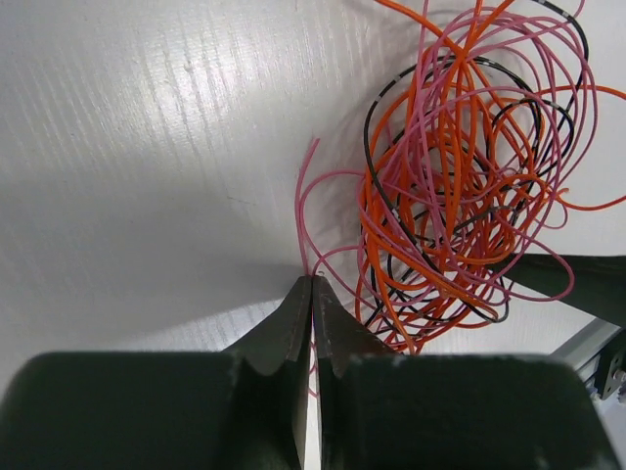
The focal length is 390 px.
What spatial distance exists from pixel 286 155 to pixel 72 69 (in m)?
0.063

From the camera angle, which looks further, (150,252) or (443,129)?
(443,129)

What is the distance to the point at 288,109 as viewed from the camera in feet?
0.408

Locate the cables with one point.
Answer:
(460, 196)

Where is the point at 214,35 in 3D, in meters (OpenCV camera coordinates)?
(-0.028, -0.057, 0.106)

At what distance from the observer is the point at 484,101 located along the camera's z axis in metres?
0.165

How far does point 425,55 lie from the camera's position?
0.138 metres

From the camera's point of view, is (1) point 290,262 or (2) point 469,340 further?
(2) point 469,340

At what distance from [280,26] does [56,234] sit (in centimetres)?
8.7

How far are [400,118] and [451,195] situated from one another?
35 mm

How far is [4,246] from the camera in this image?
0.097 m

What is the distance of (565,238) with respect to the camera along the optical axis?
0.819 feet

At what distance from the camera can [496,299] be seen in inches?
8.75

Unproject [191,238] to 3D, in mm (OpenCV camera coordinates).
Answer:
(-39, -1, 122)

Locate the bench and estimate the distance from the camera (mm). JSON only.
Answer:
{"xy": [148, 147], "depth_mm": 107}

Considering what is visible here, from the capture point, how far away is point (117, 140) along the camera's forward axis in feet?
0.337

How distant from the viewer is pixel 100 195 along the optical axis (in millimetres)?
105

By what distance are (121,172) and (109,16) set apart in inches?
1.51

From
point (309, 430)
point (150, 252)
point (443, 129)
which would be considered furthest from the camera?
point (443, 129)
